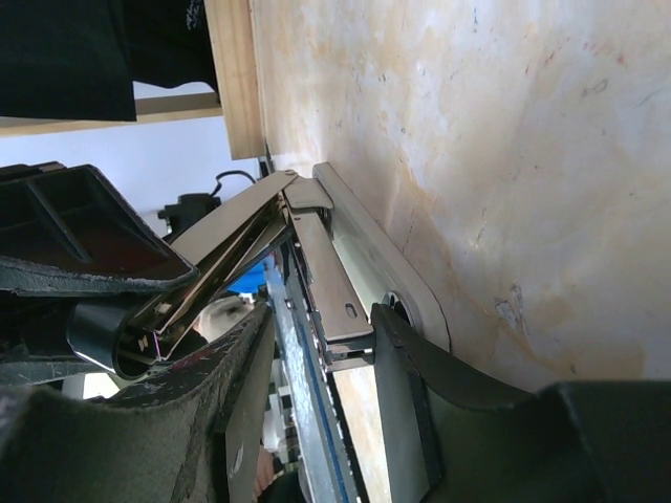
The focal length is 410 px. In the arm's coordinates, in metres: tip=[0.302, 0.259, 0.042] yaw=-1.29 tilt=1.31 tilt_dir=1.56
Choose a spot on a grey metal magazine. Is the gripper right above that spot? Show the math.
Grey metal magazine: at (327, 275)
Spot straight below the gripper: (325, 310)
Error right in the image ≈ -0.009 m
Error up in the image ≈ 0.009 m
Image right, in the arm's axes = (cos(yaw), sin(yaw)) = (cos(-1.29), sin(-1.29)) = (0.277, -0.961)
Image up, in the arm's axes = (-sin(yaw), cos(yaw)) = (0.961, 0.277)
Move = error right * image right + error up * image up = -0.009 * (0.277, -0.961) + 0.009 * (0.961, 0.277) = (0.006, 0.011) m
Target = tip + move = (0.302, 0.259) + (0.006, 0.011) = (0.308, 0.270) m
Length of the move = sqrt(0.006^2 + 0.011^2) = 0.013 m
Lined up (within 0.02 m)? 0.013 < 0.02, so yes
